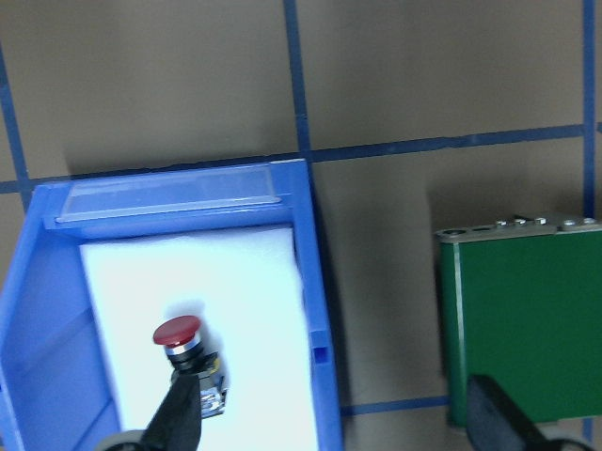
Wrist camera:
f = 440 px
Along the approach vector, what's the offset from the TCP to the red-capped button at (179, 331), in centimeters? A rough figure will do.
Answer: 16 cm
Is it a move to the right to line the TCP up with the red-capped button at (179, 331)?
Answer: No
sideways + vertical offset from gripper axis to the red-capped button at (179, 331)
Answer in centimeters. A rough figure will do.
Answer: 11 cm to the left, 4 cm down
